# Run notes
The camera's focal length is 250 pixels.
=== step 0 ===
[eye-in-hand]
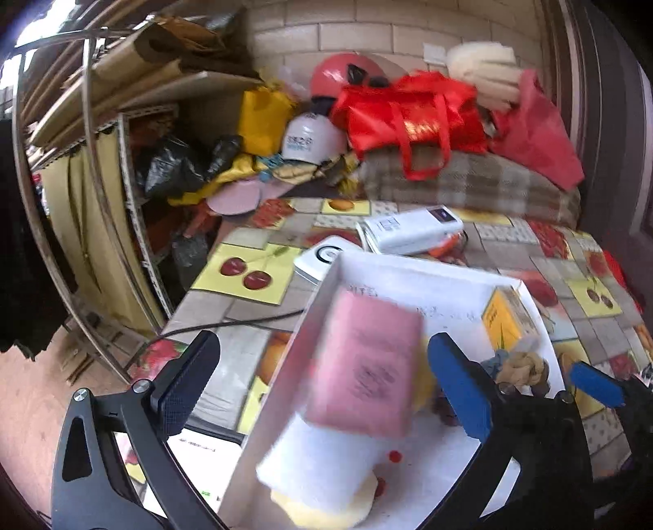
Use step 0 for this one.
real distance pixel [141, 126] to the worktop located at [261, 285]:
82.1cm.
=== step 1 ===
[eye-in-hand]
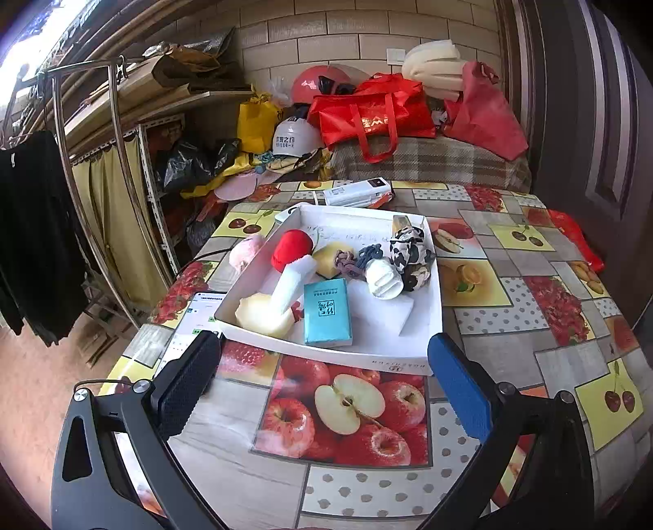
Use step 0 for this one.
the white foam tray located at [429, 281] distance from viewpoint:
27.8cm.
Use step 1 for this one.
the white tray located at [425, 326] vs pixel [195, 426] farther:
The white tray located at [425, 326].
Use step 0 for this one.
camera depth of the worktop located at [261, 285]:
31.0cm.
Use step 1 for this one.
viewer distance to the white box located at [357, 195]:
52.7cm.
